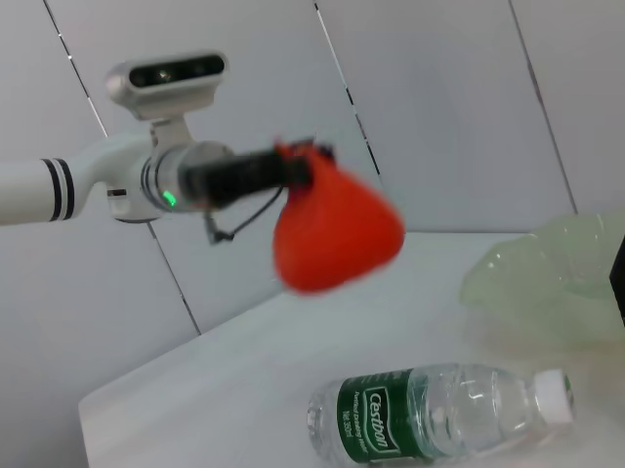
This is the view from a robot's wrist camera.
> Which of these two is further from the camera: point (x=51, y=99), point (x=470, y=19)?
point (x=51, y=99)
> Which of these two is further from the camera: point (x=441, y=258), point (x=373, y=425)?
point (x=441, y=258)
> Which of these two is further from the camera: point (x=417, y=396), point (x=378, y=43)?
point (x=378, y=43)
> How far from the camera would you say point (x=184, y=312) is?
~94.1 cm
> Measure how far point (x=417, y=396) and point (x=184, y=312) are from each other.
~61.3 cm
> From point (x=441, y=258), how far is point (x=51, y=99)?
~60.2 cm
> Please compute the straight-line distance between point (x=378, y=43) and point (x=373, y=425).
~65.6 cm
